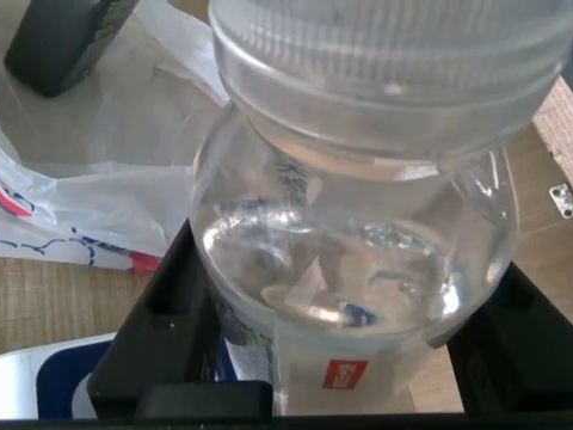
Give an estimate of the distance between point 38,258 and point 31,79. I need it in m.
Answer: Roughly 0.136 metres.
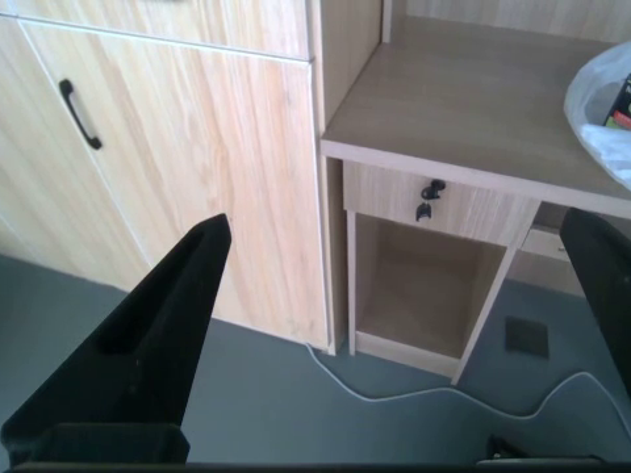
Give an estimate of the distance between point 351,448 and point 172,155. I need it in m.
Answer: Roughly 0.708 metres.
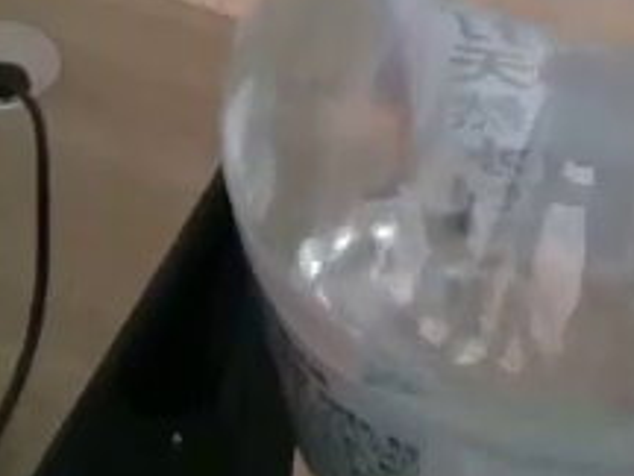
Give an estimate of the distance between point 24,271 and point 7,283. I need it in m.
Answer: Roughly 0.008 metres.
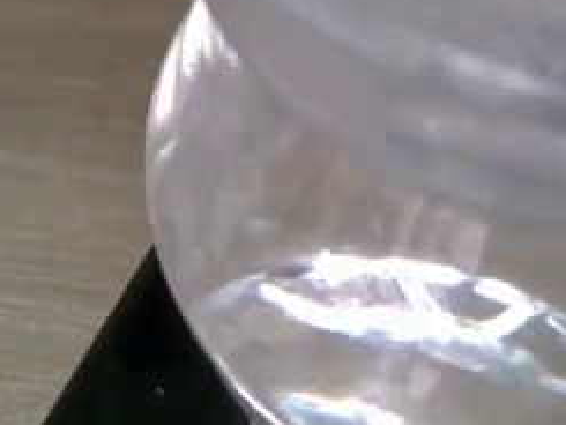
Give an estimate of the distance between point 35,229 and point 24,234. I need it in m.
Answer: Roughly 0.004 metres.
